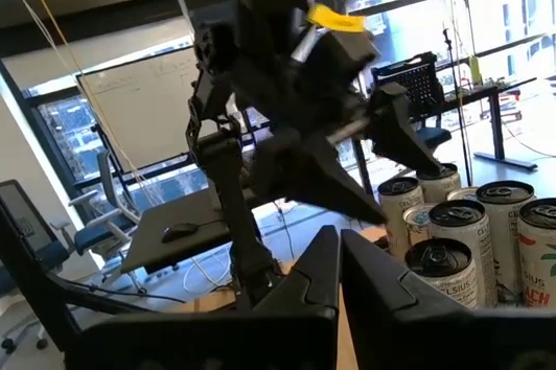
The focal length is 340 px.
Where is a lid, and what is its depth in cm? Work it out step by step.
Location: (438, 258)
Opposite edges: (406, 257), (470, 257)
Span in pixels = 470 - 406 = 64 px
True span ≈ 5.4 cm
Distance = focal length * true span / span in pixels = 340 * 5.4 / 64 = 28.7 cm
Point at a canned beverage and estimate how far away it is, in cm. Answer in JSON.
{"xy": [503, 195], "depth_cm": 34.3}
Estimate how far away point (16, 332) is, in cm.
270.5
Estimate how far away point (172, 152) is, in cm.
314.5
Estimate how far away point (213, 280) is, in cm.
257.8
